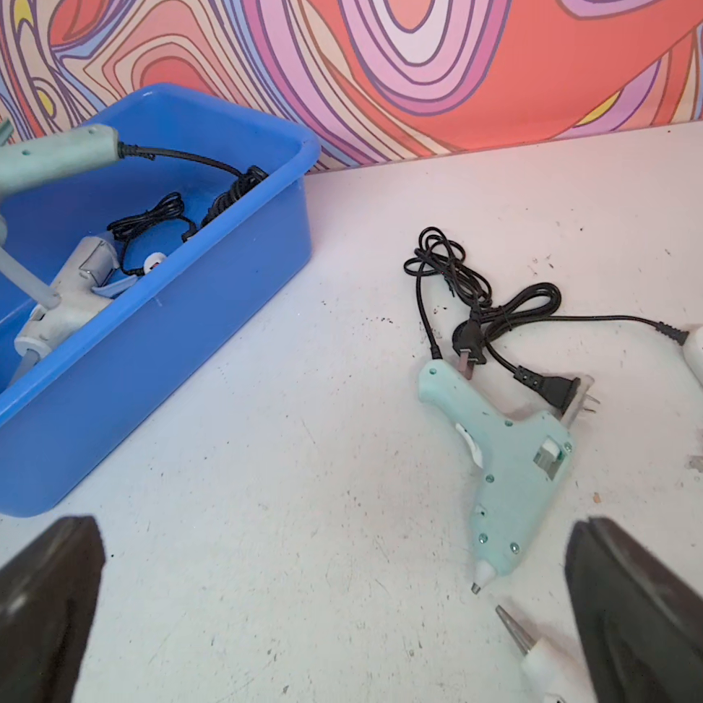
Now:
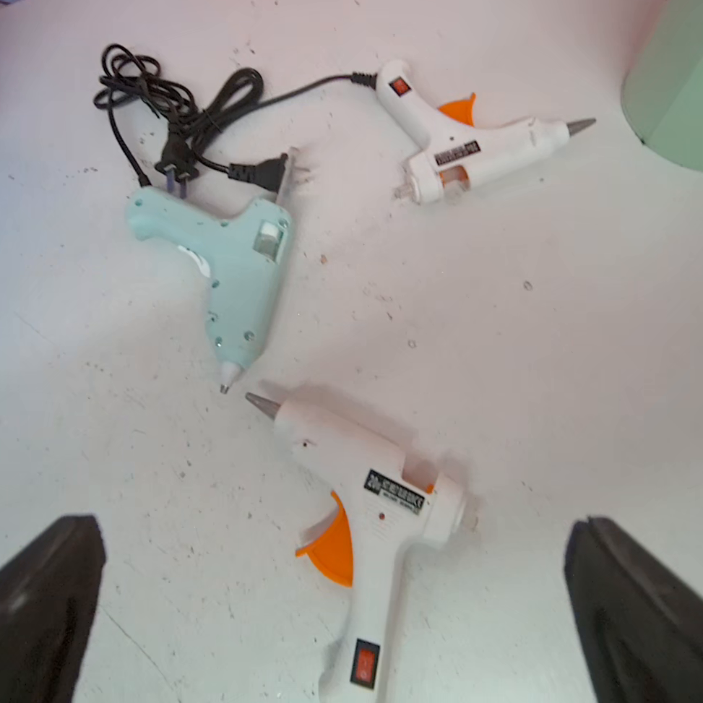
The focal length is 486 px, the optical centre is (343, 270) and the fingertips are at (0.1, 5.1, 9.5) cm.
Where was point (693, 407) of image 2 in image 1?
out of view
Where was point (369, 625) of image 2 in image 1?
out of view
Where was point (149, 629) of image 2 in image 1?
out of view
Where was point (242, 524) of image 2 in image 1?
out of view
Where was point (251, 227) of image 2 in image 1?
[534, 438]
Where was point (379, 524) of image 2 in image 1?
out of view
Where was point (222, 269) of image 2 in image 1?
[499, 467]
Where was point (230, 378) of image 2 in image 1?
[484, 581]
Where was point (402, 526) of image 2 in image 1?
out of view
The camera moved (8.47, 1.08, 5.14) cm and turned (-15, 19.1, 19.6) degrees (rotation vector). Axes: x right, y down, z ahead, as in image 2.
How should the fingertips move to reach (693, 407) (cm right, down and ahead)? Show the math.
Match in image 1: out of view, so can't triangulate
Depth by eye ≈ 25.8 cm
Right of the camera ≈ 18.7 cm
Down from the camera ≈ 6.8 cm
From the fingertips = (right, down, depth) - fingertips = (18.7, 6.8, 25.8) - (0.1, 5.1, 9.5) = (18.6, 1.7, 16.3) cm
Is that point where the fingertips would close? no
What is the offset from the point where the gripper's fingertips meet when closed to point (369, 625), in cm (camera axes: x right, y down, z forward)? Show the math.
Match in image 1: out of view, so can't triangulate
Depth by eye ≈ 22.2 cm
Right of the camera ≈ 1.2 cm
Down from the camera ≈ 15.2 cm
From the fingertips = (right, down, depth) - fingertips = (1.2, 15.2, 22.2) - (0.1, 5.1, 9.5) = (1.1, 10.1, 12.7) cm
Is that point where the fingertips would close? no
